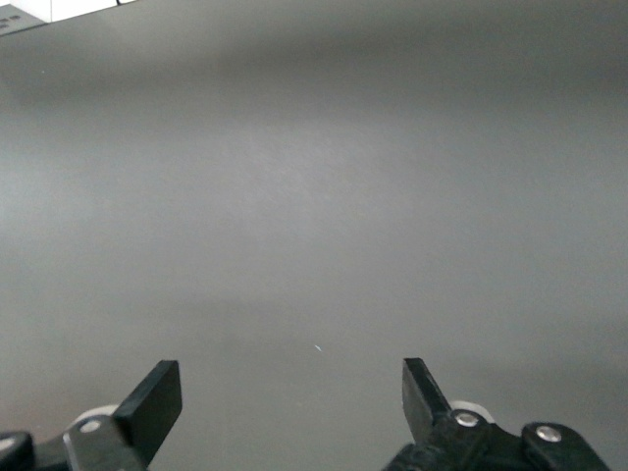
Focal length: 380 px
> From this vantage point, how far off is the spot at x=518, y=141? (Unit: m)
0.372 m.
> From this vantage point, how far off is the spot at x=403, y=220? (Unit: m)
0.415 m.
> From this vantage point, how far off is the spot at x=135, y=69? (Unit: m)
0.548 m.
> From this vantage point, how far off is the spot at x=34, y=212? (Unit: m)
0.636 m.
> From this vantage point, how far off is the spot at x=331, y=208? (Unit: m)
0.445 m.
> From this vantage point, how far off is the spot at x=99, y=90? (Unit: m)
0.575 m.
